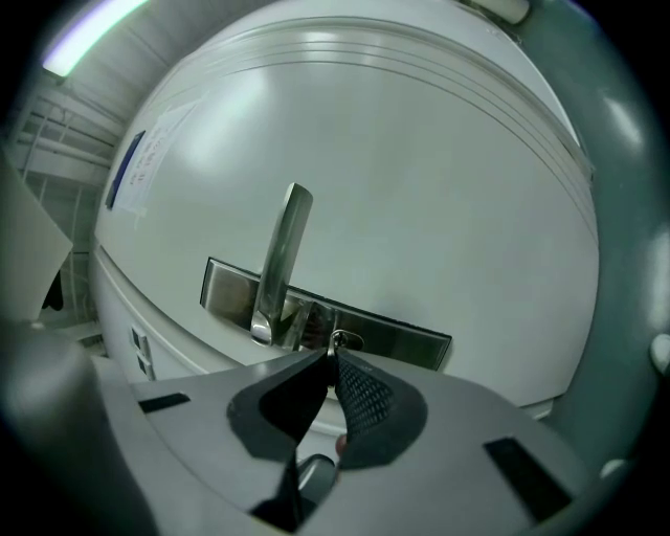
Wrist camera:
Could you tell me how far apart point (453, 209) and point (336, 272) really are?
(A) 26.6 cm
(B) 16.9 cm
Answer: B
How much distance separates the camera from point (295, 300)?
(A) 8.4 cm
(B) 31.8 cm
(C) 16.3 cm
(D) 4.3 cm
Answer: C
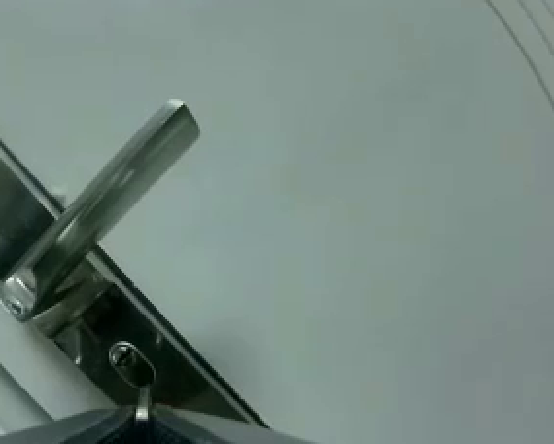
Could you tell me how far apart point (329, 224) and point (294, 170) really are?
(A) 2.9 cm
(B) 4.2 cm
(C) 2.0 cm
Answer: B
How much distance separates the camera from point (329, 224)?
(A) 39.0 cm
(B) 20.7 cm
(C) 11.0 cm
Answer: B
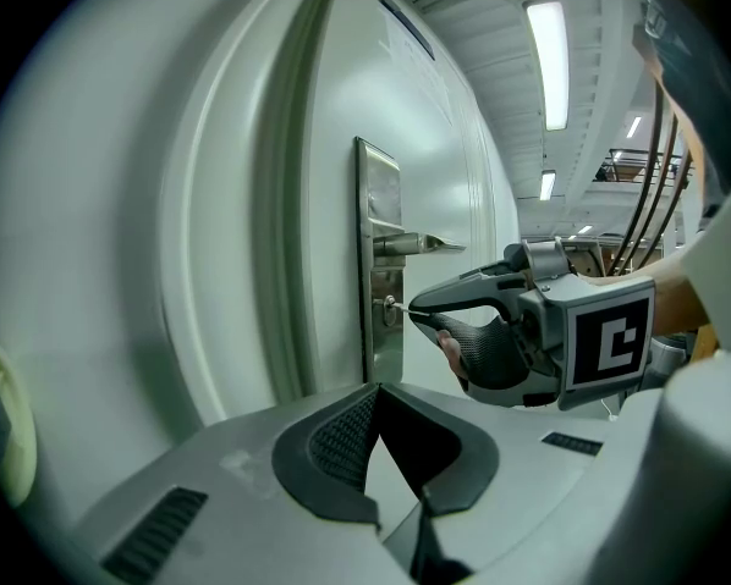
Could you tell me how far apart point (227, 392) and point (279, 170) really are?
(A) 5.1 cm
(B) 2.6 cm
(C) 19.7 cm
(D) 10.0 cm
Answer: C
How much distance separates the camera from point (227, 392)?
(A) 12.6 cm
(B) 8.0 cm
(C) 19.7 cm
Answer: A
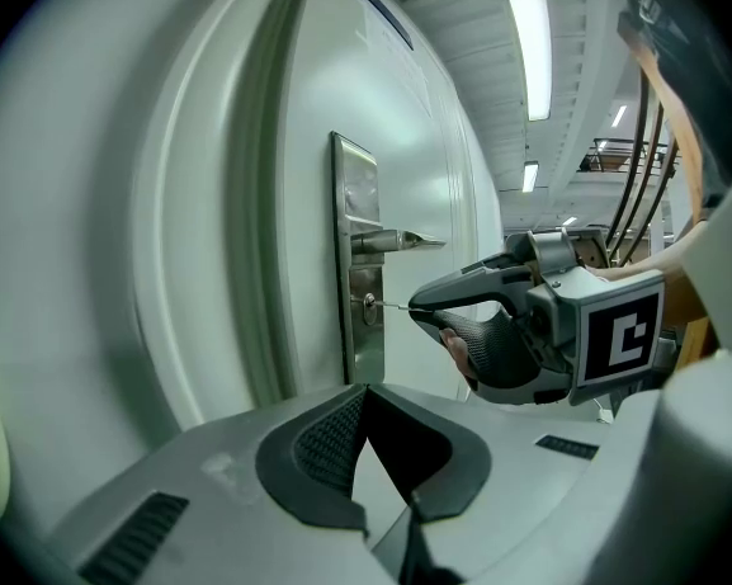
Could you tell me how far apart point (227, 132) and point (339, 175) really are?
(A) 11.3 cm
(B) 29.3 cm
(C) 47.2 cm
(D) 18.2 cm
Answer: A
How much distance separates the camera from point (485, 206)?
(A) 74.6 cm
(B) 121.2 cm
Answer: B
